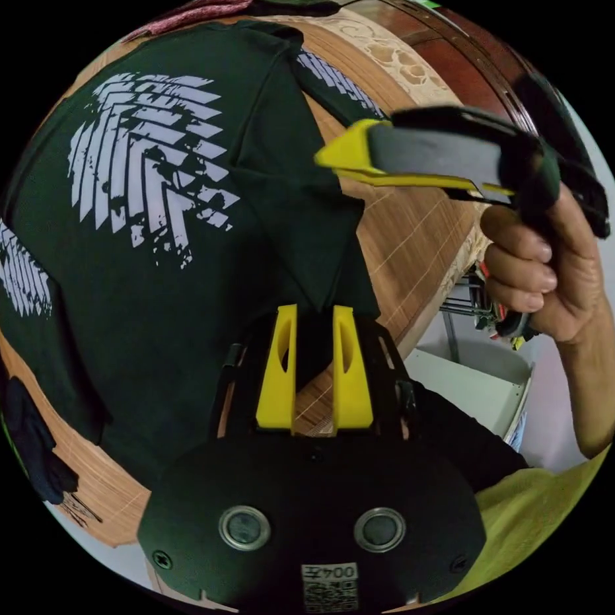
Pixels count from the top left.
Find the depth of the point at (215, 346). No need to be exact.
0.19 meters.
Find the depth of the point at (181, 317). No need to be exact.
0.17 meters.
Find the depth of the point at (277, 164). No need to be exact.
0.18 meters.
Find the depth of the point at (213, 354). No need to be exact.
0.19 meters.
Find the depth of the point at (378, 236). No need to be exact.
0.24 meters.
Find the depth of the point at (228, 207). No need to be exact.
0.17 meters.
